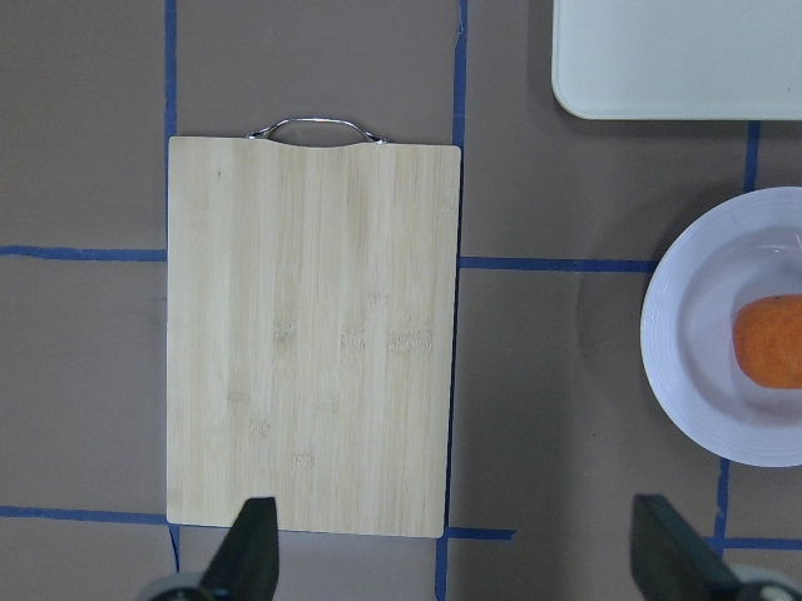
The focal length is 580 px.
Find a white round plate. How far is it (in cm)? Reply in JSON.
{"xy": [736, 257], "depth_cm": 46.7}
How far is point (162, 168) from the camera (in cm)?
49.0
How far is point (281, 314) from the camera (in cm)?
48.9
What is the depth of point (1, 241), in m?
0.50
